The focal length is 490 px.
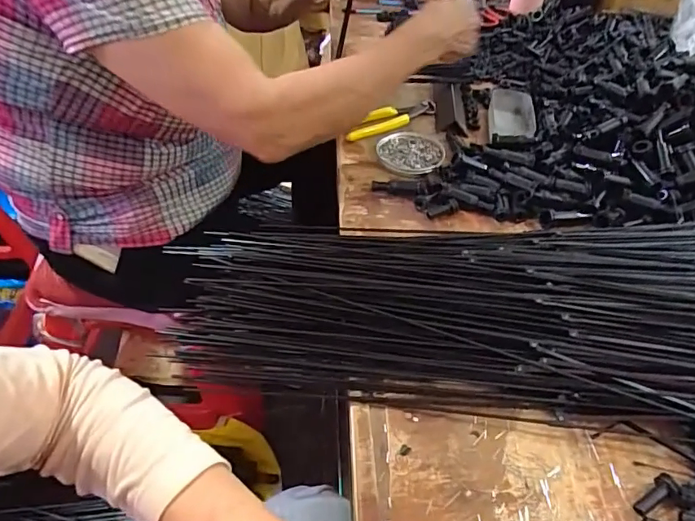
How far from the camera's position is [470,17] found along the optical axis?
0.611 metres

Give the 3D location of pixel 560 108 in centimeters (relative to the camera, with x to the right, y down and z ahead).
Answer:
(30.9, -21.9, 68.2)

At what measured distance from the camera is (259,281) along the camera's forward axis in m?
0.468

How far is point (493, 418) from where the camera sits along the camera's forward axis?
0.404 metres

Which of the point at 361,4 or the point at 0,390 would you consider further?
the point at 361,4

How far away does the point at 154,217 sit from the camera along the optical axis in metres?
0.733

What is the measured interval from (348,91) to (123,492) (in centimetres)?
41.9

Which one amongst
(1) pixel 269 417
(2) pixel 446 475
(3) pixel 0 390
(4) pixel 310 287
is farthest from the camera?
(1) pixel 269 417

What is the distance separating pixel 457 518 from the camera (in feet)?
1.167

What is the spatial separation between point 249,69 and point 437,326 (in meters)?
0.341

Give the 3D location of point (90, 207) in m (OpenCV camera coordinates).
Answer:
(-0.346, -0.072, 0.711)

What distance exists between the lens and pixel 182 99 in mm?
546

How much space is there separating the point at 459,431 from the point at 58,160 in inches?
23.58

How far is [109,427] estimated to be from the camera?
14.27 inches

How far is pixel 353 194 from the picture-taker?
61.2 centimetres

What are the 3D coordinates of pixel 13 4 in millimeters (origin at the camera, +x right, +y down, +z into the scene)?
(-344, -266, 545)

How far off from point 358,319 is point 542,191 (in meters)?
0.295

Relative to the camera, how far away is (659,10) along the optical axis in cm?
102.7

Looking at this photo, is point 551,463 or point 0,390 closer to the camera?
point 0,390

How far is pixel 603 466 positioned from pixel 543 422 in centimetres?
5.5

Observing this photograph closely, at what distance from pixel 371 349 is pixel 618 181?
0.395 meters

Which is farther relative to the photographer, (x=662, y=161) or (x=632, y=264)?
(x=662, y=161)

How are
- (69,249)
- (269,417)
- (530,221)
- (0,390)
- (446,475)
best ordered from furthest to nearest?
(269,417) → (69,249) → (530,221) → (446,475) → (0,390)
